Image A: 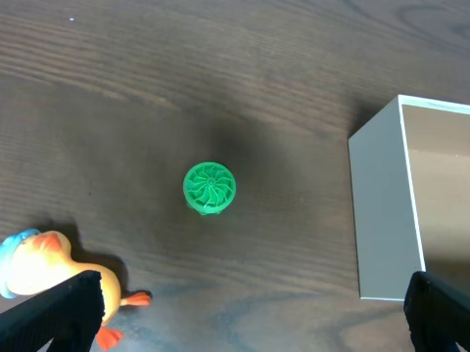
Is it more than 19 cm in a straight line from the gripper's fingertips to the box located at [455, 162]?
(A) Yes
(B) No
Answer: A
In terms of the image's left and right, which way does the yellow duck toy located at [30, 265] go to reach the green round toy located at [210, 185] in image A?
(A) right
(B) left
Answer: A
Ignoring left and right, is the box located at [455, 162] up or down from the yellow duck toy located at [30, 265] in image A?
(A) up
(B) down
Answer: A
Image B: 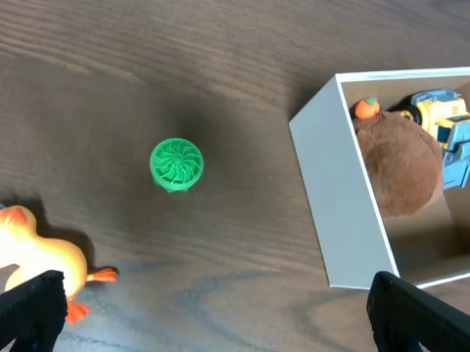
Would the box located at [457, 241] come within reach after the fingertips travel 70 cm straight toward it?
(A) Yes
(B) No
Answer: A
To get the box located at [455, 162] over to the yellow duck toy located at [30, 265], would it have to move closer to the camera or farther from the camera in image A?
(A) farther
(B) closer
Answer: B
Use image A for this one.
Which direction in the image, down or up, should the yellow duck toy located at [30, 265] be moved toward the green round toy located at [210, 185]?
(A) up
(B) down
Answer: A
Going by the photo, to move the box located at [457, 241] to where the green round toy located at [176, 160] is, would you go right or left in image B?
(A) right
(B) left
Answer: B
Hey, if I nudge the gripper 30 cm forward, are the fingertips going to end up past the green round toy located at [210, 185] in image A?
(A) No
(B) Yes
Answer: B
